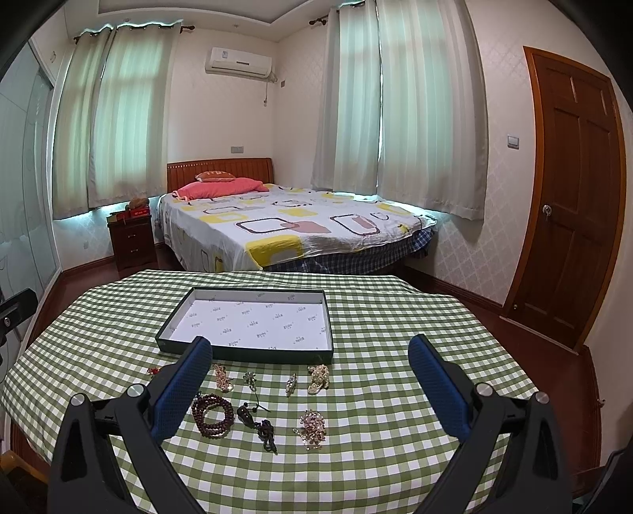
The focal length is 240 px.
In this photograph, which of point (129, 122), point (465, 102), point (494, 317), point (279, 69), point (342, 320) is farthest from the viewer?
point (279, 69)

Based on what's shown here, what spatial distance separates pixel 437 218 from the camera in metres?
1.611

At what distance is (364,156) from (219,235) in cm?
150.1

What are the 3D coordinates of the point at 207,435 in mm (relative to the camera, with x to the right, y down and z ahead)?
(-138, 224, 254)

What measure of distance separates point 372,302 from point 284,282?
27.0 centimetres

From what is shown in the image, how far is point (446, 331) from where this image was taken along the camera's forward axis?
0.482 meters

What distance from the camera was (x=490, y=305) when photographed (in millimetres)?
1419

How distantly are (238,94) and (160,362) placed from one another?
3.170 meters

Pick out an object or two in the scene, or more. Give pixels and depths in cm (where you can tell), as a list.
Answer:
- green checked tablecloth [376, 455]: 23.8 cm
- cord [257, 425]
- dark red bead bracelet [213, 415]
- wooden door [570, 198]
- gold chain [222, 378]

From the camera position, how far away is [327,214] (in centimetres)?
133.5

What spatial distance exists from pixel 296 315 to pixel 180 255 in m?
1.363

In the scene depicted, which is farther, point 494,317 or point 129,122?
point 129,122

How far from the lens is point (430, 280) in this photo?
177.1 cm

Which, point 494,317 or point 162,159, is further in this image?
point 162,159

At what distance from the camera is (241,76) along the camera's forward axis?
2249 millimetres

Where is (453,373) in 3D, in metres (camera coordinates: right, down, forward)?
(0.056, 0.039, 0.075)

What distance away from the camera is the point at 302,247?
0.895 metres

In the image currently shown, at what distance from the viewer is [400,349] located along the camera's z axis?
43.7 cm
